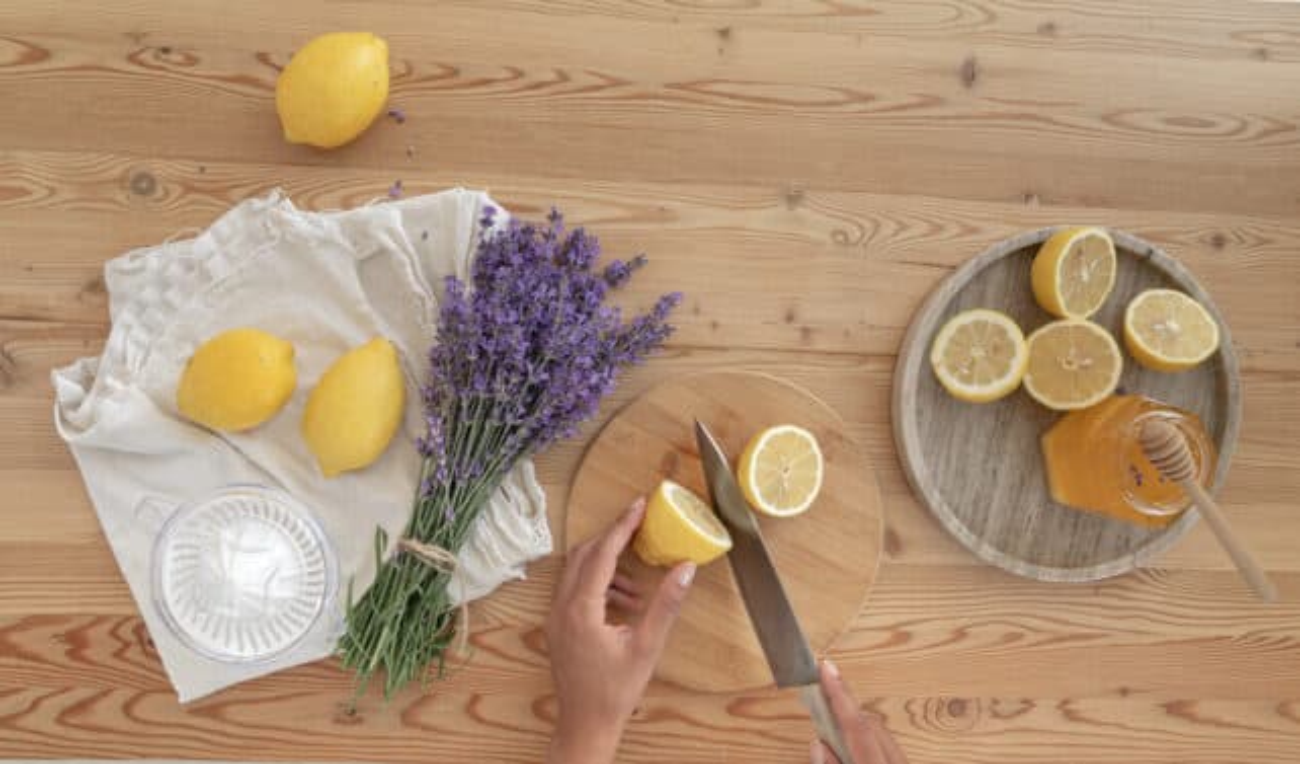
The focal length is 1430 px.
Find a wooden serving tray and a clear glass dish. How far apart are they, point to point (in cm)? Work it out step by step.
Wooden serving tray: at (1007, 432), depth ≈ 94.8 cm
Clear glass dish: at (241, 574), depth ≈ 87.0 cm
Difference across the image ≈ 49.1 cm
Depth difference = 94.8 - 87.0 = 7.8 cm
Total distance = sqrt(difference across the image^2 + depth difference^2) = sqrt(49.1^2 + 7.8^2) = 49.7 cm
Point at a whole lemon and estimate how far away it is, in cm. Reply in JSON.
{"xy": [355, 408], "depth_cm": 85.8}
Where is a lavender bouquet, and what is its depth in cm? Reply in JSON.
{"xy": [493, 416], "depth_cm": 85.3}
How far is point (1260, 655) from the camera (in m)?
0.988
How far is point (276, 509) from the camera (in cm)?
88.9
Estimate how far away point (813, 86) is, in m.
0.970
